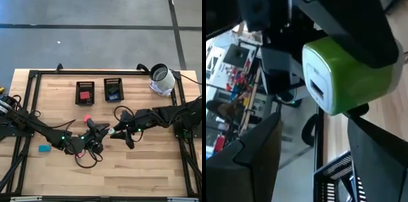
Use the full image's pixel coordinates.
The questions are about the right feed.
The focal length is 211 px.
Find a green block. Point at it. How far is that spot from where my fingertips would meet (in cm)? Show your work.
Where the fingertips would meet: pixel (320, 123), depth ~ 11.0 cm
Green block: pixel (351, 78), depth ~ 8.1 cm
Forward = object depth - fingertip depth = 8.1 - 11.0 = -2.9 cm
Right of the fingertips ~ 1.0 cm
Down from the fingertips ~ -2.2 cm
Straight-line distance = sqrt(forward**2 + right**2 + down**2) = sqrt((-2.9)**2 + 1.0**2 + (-2.2)**2) = 3.8 cm
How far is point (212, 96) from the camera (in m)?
3.87
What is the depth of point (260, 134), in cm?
7.8
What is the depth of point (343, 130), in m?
0.53
